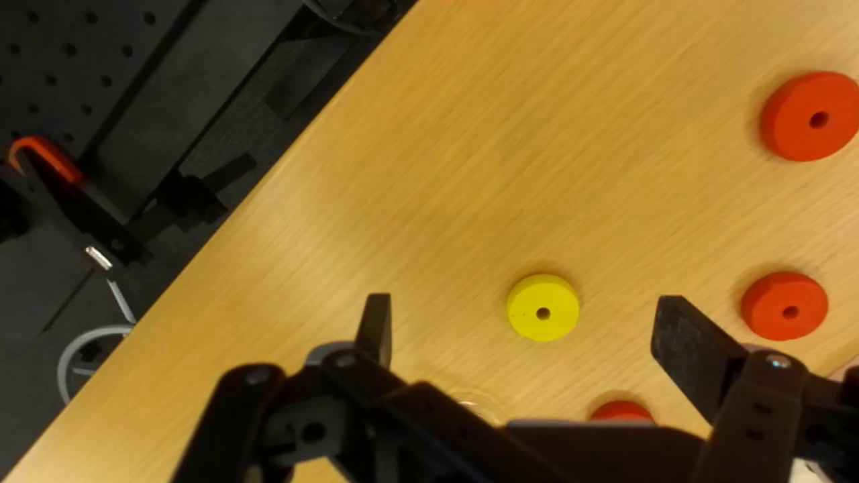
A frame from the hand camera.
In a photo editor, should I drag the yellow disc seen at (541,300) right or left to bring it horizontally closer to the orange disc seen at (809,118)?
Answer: right
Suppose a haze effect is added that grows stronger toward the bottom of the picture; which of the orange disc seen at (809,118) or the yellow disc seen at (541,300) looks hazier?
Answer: the yellow disc
